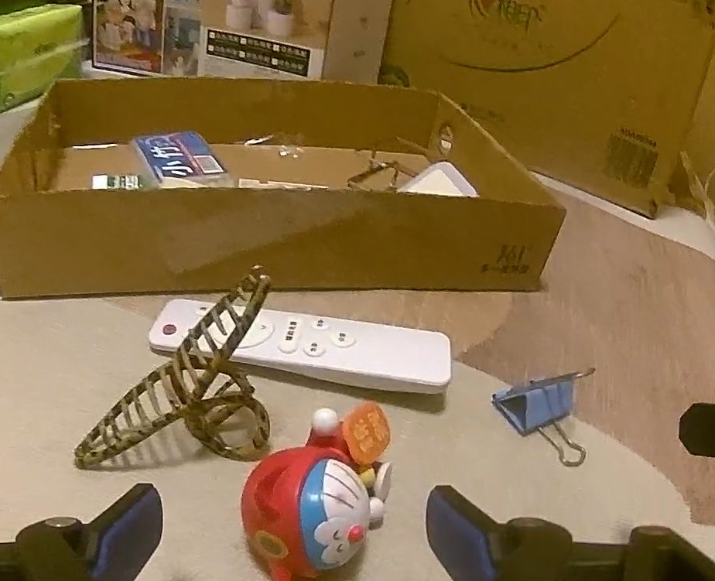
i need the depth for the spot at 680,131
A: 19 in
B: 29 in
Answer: A: 19 in
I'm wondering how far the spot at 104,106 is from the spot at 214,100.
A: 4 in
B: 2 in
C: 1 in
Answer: A: 4 in
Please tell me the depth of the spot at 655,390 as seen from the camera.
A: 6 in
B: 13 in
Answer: B: 13 in
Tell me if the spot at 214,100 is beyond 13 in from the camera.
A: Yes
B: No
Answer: A: Yes
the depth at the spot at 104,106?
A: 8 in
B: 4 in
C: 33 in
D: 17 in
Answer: D: 17 in
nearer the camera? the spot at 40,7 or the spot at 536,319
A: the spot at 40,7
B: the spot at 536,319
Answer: B: the spot at 536,319
